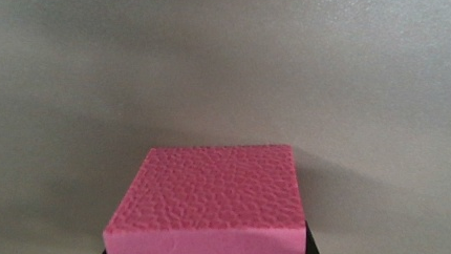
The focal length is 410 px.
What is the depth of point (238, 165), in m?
0.154
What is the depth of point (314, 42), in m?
0.155
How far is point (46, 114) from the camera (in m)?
0.170
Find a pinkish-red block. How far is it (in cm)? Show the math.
Position in the image: (203, 236)
Edge pixels: (105, 241), (304, 241)
Apparent span = 304 - 105 = 199 px
True span: about 5.9 cm
Distance from the camera = focal length * true span / apparent span = 410 * 5.9 / 199 = 12.2 cm
